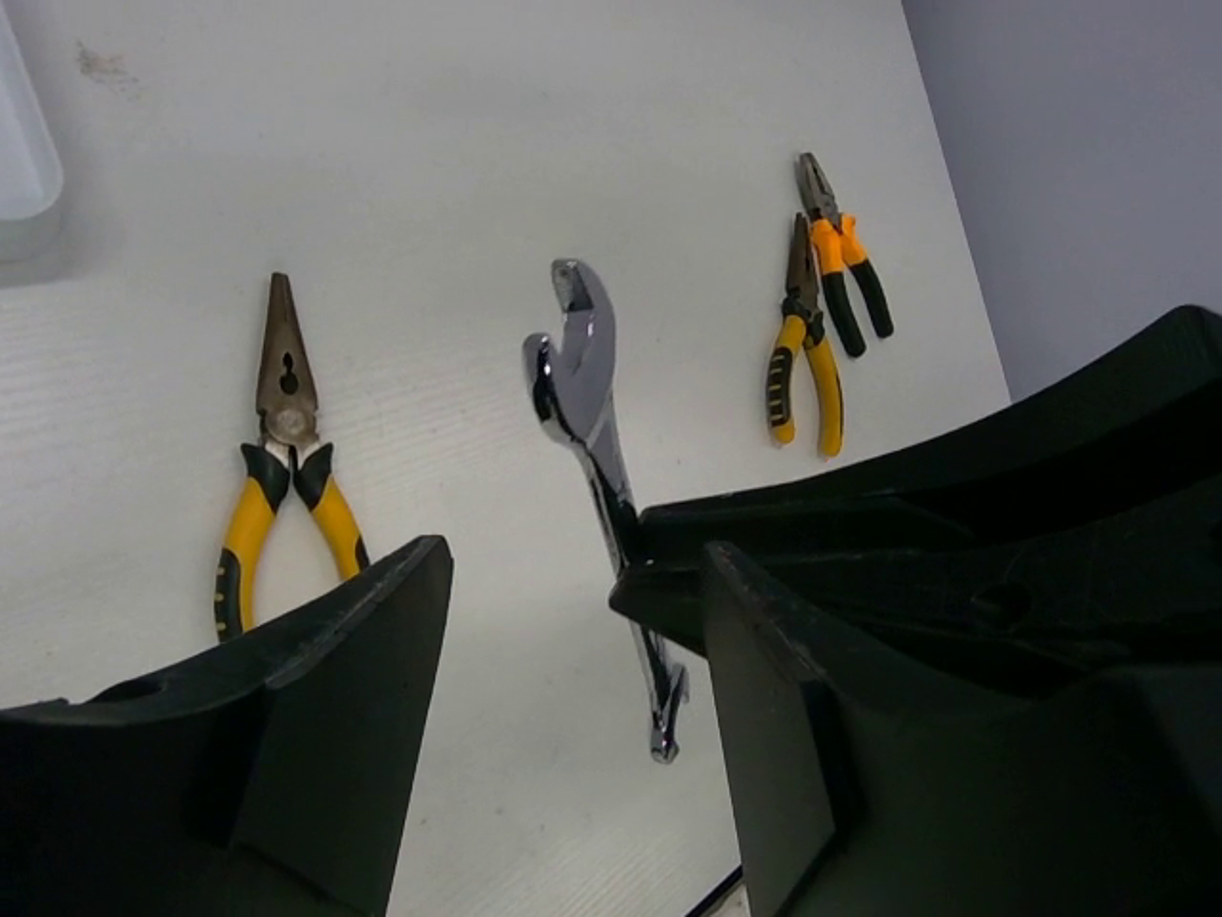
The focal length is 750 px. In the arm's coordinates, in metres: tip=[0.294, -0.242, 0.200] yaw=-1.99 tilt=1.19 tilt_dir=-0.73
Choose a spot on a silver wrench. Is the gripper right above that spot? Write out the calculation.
Silver wrench: at (569, 377)
Going straight down, the gripper lands at: (308, 587)
Offset right in the image ≈ -0.015 m, ignoring height (the point only appears right of the landing spot because of the viewpoint)
Offset up in the image ≈ 0.029 m
Image right, in the arm's axes = (cos(yaw), sin(yaw)) = (cos(-1.99), sin(-1.99)) = (-0.407, -0.913)
Image up, in the arm's axes = (-sin(yaw), cos(yaw)) = (0.913, -0.407)
Move = offset right × image right + offset up × image up = -0.015 × (-0.407, -0.913) + 0.029 × (0.913, -0.407) = (0.033, 0.002) m
New position = tip + move = (0.294, -0.242) + (0.033, 0.002) = (0.327, -0.240) m
Distance to move = √(0.033² + 0.002²) = 0.033 m
Lined up (within 0.02 m)? 0.033 ≥ 0.02, so no
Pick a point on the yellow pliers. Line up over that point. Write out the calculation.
Yellow pliers: at (291, 453)
Going straight down, the gripper lands at: (308, 587)
Offset right in the image ≈ -0.013 m
Offset up in the image ≈ 0.050 m
Image right, in the arm's axes = (cos(yaw), sin(yaw)) = (cos(-1.99), sin(-1.99)) = (-0.407, -0.913)
Image up, in the arm's axes = (-sin(yaw), cos(yaw)) = (0.913, -0.407)
Move = offset right × image right + offset up × image up = -0.013 × (-0.407, -0.913) + 0.050 × (0.913, -0.407) = (0.051, -0.008) m
New position = tip + move = (0.294, -0.242) + (0.051, -0.008) = (0.345, -0.250) m
Distance to move = √(0.051² + (-0.008)²) = 0.052 m
Lined up before moving (within 0.02 m)? 0.052 ≥ 0.02, so no
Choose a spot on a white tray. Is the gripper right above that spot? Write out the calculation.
White tray: at (31, 172)
Going straight down, the gripper lands at: (308, 587)
Offset right in the image ≈ -0.105 m
Offset up in the image ≈ 0.135 m
Image right, in the arm's axes = (cos(yaw), sin(yaw)) = (cos(-1.99), sin(-1.99)) = (-0.407, -0.913)
Image up, in the arm's axes = (-sin(yaw), cos(yaw)) = (0.913, -0.407)
Move = offset right × image right + offset up × image up = -0.105 × (-0.407, -0.913) + 0.135 × (0.913, -0.407) = (0.166, 0.041) m
New position = tip + move = (0.294, -0.242) + (0.166, 0.041) = (0.460, -0.201) m
Distance to move = √(0.166² + 0.041²) = 0.171 m
Lined up (within 0.02 m)? 0.171 ≥ 0.02, so no
